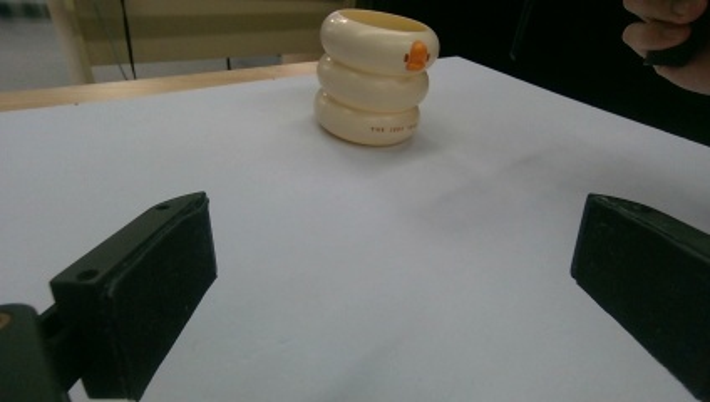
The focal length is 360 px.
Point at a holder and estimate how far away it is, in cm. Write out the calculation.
Pixel: (377, 76)
Endpoints: (316, 69), (427, 87)
Apparent size = √((427 - 316)² + (87 - 69)²) = 112 px
Physical size ≈ 9.9 cm
Depth = focal length · physical size / apparent size = 360 · 9.9 / 112 = 31.8 cm
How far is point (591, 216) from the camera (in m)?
0.087
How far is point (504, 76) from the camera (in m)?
0.600
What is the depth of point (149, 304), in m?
0.067
